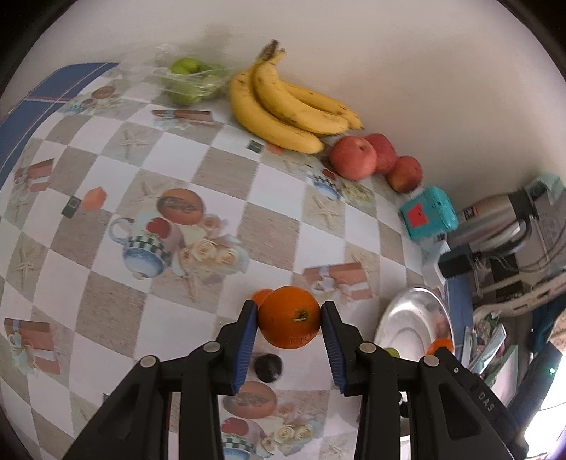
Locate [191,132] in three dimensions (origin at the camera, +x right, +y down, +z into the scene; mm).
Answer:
(-122, -150, 231)

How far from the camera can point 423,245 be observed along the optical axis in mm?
375

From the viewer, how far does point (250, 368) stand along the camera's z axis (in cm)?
17.7

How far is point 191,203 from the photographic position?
20.5 centimetres

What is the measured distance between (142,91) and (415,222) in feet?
1.72

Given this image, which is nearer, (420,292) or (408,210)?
(420,292)

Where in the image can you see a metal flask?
(495, 209)

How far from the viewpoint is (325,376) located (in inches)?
7.99

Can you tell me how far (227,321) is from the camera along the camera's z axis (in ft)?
0.60

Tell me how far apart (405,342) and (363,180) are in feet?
0.90

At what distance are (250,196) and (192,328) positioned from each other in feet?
0.49

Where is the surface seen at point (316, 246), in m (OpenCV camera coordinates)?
(0.035, -0.003, 0.252)

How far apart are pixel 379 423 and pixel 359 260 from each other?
247 mm

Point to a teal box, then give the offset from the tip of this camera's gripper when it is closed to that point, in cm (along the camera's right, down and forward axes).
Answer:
[428, 212], offset (24.2, -9.7, 18.0)

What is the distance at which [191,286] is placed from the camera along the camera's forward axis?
181 millimetres

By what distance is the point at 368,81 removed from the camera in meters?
0.28

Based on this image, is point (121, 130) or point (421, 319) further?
point (421, 319)

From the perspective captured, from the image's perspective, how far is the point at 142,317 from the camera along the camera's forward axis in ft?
0.50

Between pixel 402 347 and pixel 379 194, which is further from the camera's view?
pixel 379 194
